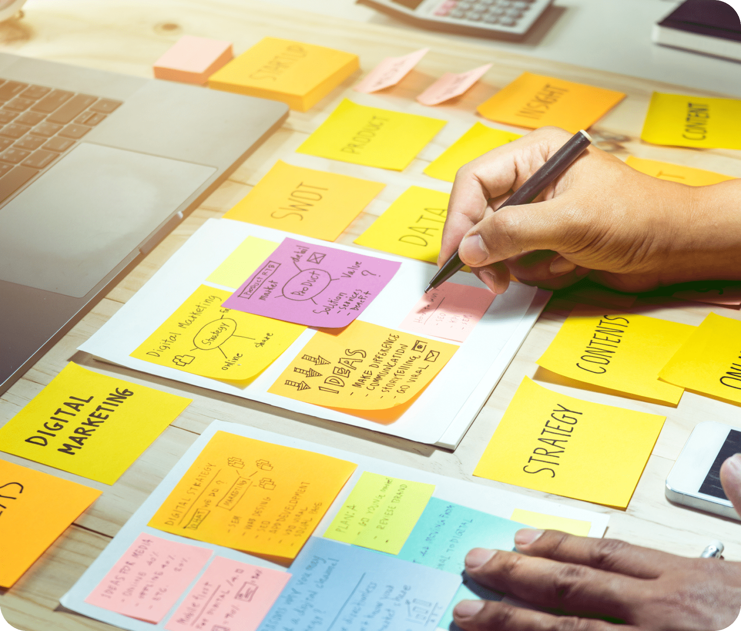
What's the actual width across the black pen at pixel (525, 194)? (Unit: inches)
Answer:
0.3
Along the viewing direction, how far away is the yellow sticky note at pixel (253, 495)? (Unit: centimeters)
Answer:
47.5
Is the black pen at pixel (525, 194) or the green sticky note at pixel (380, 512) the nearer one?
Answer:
green sticky note
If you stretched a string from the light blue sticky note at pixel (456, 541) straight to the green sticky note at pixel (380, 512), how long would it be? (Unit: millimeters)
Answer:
33
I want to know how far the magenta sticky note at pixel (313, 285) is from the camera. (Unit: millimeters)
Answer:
575
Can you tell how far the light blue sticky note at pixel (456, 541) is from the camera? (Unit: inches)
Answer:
17.8
